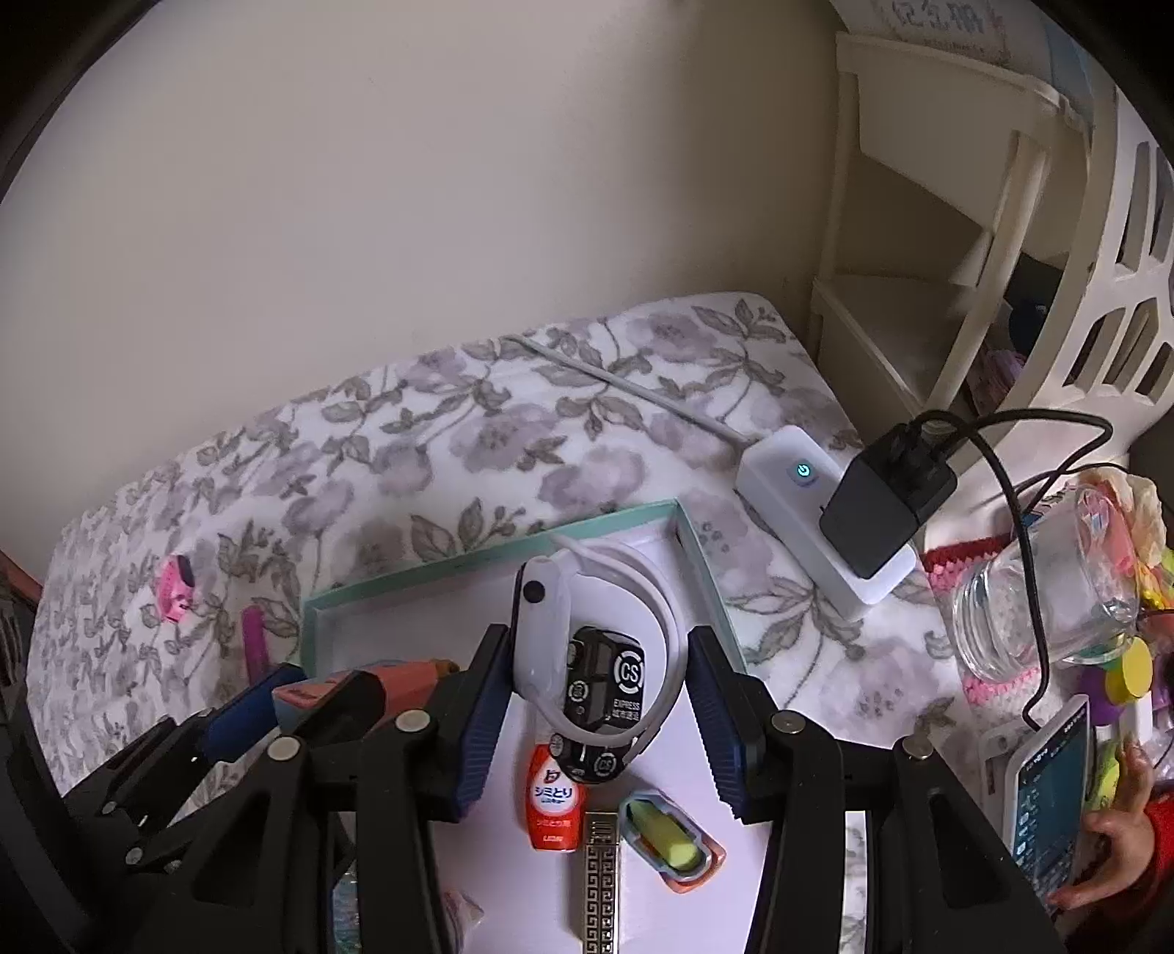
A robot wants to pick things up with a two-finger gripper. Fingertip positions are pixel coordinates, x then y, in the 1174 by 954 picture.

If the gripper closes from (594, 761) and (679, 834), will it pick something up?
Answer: No

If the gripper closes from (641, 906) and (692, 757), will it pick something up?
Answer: Yes

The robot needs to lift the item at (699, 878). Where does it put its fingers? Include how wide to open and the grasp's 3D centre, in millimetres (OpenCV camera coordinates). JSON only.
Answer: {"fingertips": [[622, 865], [708, 794]], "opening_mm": 45, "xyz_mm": [28, 123, 145]}

